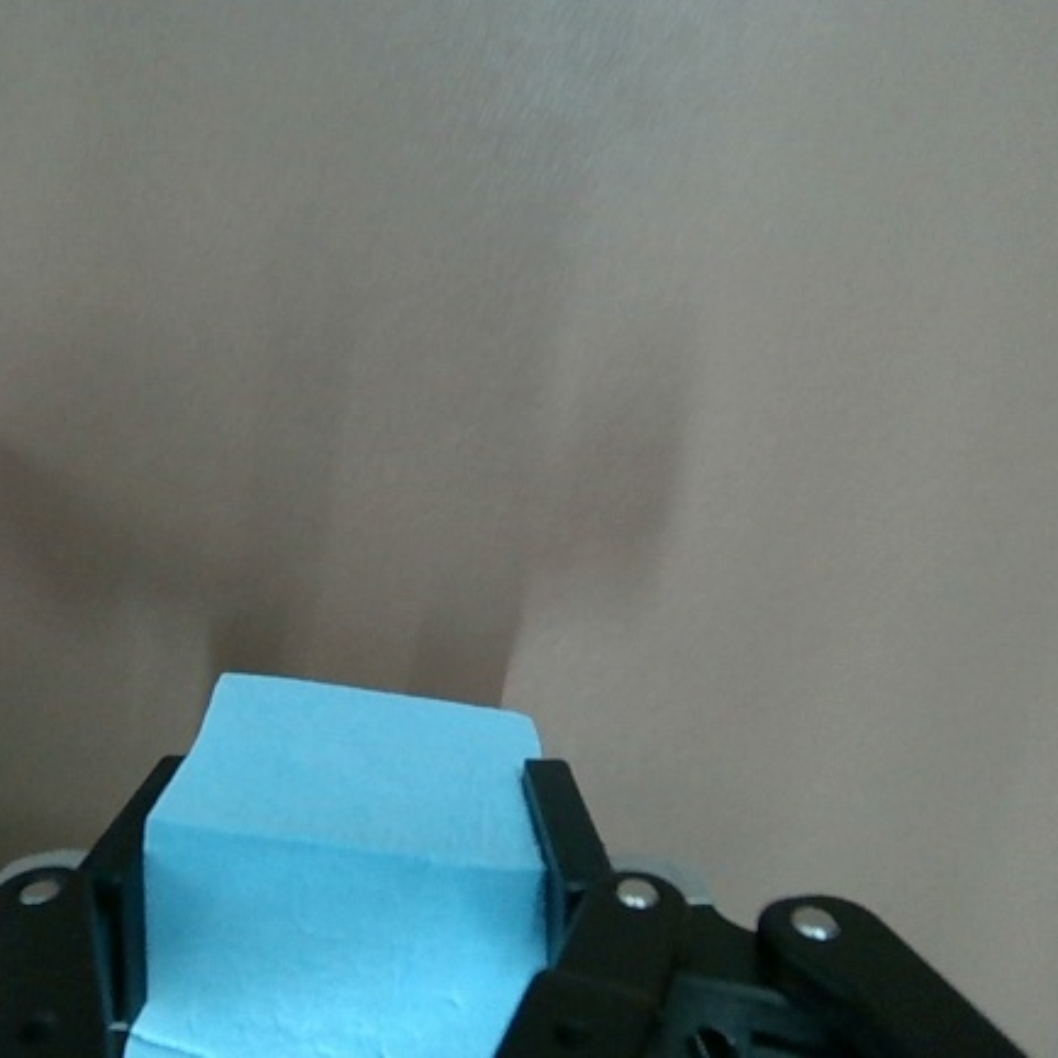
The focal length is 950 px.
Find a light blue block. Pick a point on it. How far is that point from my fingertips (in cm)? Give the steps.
Where the fingertips would meet: pixel (362, 840), depth ≈ 16.4 cm
Light blue block: pixel (347, 873), depth ≈ 12.3 cm
Forward = object depth - fingertip depth = 12.3 - 16.4 = -4.1 cm
Right of the fingertips ≈ 0.1 cm
Down from the fingertips ≈ -1.1 cm
Total distance = √(forward² + right² + down²) = √((-4.1)² + 0.1² + (-1.1)²) = 4.2 cm
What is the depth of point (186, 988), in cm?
12.5
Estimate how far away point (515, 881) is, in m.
0.124
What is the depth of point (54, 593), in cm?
20.5
